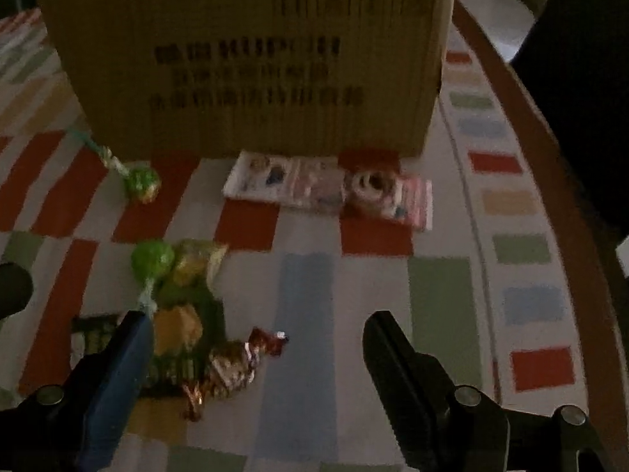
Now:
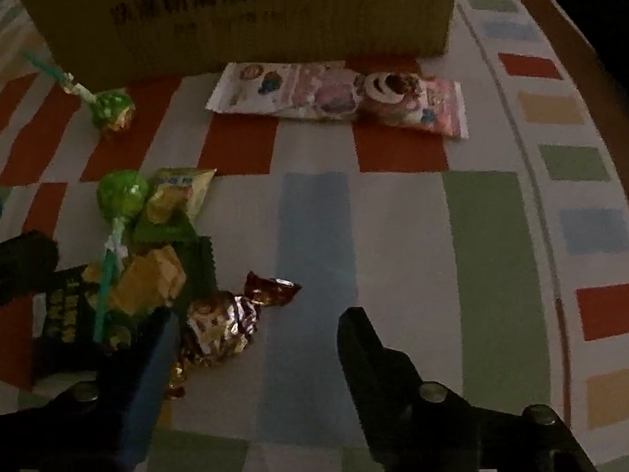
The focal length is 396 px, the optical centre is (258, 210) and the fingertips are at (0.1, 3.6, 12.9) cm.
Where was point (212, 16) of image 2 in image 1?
[232, 113]
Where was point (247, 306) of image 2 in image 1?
[252, 351]
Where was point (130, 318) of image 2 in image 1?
[158, 358]
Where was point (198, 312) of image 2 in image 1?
[218, 355]
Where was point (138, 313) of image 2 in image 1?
[165, 354]
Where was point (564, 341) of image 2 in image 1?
[497, 391]
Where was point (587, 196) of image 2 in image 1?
[530, 277]
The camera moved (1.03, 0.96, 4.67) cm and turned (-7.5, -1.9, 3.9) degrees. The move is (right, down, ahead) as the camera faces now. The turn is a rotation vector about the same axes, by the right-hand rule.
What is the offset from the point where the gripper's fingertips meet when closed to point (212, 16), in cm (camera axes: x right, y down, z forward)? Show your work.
Same point in image 1: (232, 113)
Lens distortion: too large to triangulate
Estimated depth ≈ 18.4 cm
Right of the camera ≈ -2.3 cm
Down from the camera ≈ -9.9 cm
Offset = (right, down, depth) - fingertips = (-2.3, -9.9, 18.4) - (0.1, 3.6, 12.9) = (-2.4, -13.5, 5.5) cm
If I closed now, would that point be between the fingertips? no
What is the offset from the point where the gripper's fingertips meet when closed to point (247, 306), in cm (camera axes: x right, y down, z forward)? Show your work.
Same point in image 1: (252, 351)
Lens distortion: small
Without the rotation = (252, 351) rotated by (7.5, 1.9, -3.9) degrees = (273, 295)
Shift in x = 273 - 247 = 26 px
Pixels from centre = 273 - 258 = 15 px
Depth = (focal length × move right - pixels from centre × move ahead) / shift = (396 × 1.03 - 15 × 4.67) / 26 = (407.88 - 70.05) / 26 = 337.83 / 26 = 13.0 cm
Right of the camera = (x - centre x) × depth / focal length = (247 - 258) × 13.0 / 396 = -0.4 cm
Down from the camera = (y - centre y) × depth / focal length = (306 - 210) × 13.0 / 396 = 3.2 cm
Offset = (right, down, depth) - fingertips = (-0.4, 3.2, 13.0) - (0.1, 3.6, 12.9) = (-0.5, -0.4, 0.1) cm
If I closed now, would that point be between the fingertips? yes
